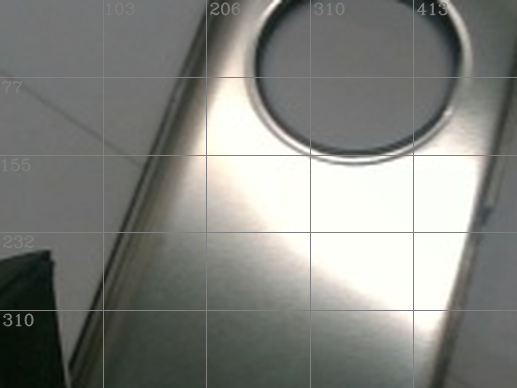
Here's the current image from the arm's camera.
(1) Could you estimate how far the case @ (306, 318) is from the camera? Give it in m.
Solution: 0.147 metres
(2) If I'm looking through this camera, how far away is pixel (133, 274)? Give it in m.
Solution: 0.159 metres
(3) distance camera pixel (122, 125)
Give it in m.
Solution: 0.174 metres
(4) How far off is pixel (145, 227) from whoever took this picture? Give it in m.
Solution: 0.162 metres
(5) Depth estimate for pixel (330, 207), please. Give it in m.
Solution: 0.156 metres
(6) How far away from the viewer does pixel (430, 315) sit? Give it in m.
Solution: 0.143 metres
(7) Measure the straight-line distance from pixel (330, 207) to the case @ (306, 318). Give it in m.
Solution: 0.028 metres
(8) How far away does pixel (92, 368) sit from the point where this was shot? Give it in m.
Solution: 0.150 metres
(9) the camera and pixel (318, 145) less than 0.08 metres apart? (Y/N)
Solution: N
